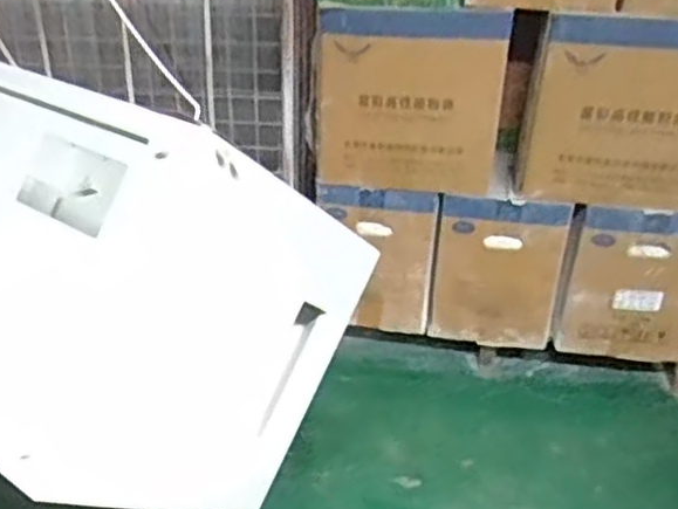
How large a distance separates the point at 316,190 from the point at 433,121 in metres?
0.299

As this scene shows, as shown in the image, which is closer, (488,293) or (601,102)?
(601,102)

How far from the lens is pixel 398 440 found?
1753 mm

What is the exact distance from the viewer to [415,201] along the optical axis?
1842 millimetres

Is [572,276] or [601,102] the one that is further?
[572,276]

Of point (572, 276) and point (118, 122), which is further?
point (572, 276)

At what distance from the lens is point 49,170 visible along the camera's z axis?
1087 millimetres

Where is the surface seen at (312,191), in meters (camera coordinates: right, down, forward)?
(-0.064, -0.140, 1.905)

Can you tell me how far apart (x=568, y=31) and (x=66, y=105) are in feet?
3.900

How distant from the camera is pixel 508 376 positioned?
203.2cm

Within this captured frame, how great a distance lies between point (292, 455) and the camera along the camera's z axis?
5.548 feet

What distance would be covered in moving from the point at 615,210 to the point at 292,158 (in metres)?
0.715

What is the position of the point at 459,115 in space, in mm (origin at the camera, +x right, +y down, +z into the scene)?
(239, -274, 1722)

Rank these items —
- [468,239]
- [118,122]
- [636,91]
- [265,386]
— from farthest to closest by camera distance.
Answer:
[468,239] > [636,91] > [265,386] > [118,122]

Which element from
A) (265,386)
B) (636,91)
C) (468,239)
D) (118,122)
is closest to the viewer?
(118,122)

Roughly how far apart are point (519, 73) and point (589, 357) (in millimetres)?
685

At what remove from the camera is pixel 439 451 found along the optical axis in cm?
176.0

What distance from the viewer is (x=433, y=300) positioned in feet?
6.495

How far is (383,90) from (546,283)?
1.865 feet

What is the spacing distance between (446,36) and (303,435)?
2.846ft

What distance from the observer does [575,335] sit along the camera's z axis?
6.421 feet

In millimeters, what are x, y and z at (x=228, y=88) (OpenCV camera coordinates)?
(-255, -376, 1930)

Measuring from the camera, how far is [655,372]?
194.9cm
